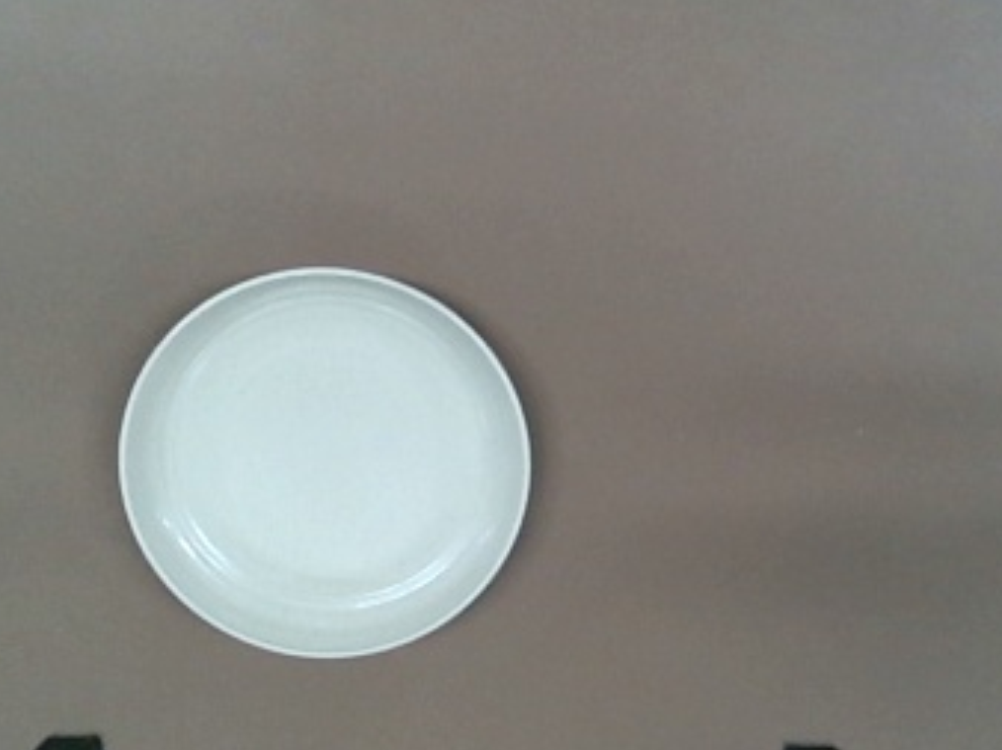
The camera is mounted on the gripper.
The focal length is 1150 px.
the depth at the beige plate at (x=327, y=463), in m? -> 0.577
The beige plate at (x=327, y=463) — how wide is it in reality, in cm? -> 20.0
